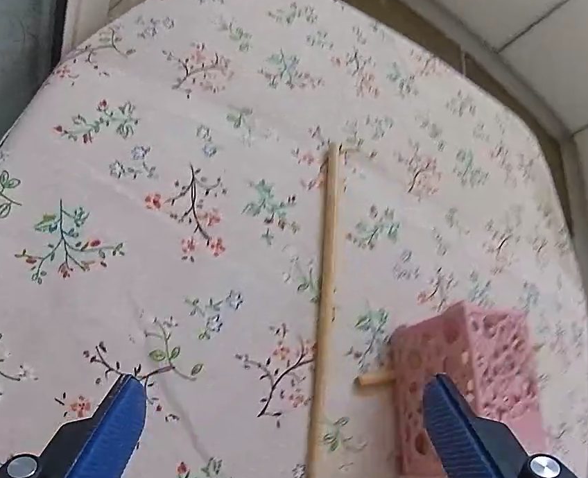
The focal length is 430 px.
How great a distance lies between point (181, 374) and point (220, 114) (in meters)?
0.182

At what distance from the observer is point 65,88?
0.247 m

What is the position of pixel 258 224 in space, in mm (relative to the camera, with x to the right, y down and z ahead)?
(-23, -10, 281)

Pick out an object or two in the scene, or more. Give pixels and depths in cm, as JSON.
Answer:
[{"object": "pink perforated utensil holder", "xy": [488, 373], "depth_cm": 23.0}, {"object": "floral tablecloth", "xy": [162, 207], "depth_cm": 25.3}]

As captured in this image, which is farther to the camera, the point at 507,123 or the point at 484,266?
the point at 507,123

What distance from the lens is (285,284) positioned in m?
0.275

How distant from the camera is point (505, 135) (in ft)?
1.570

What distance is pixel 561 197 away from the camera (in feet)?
3.597

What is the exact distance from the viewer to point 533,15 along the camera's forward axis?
899 millimetres

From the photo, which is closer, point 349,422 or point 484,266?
point 349,422

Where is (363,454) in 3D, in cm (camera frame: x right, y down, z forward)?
(4.7, 14.3, 25.7)

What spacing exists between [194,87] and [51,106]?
10.6 cm

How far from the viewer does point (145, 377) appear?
8.39 inches

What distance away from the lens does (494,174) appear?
0.442 m

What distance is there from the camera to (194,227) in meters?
0.258

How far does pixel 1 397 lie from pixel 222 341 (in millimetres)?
132

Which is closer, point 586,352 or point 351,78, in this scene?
point 351,78

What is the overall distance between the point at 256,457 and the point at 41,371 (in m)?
0.131
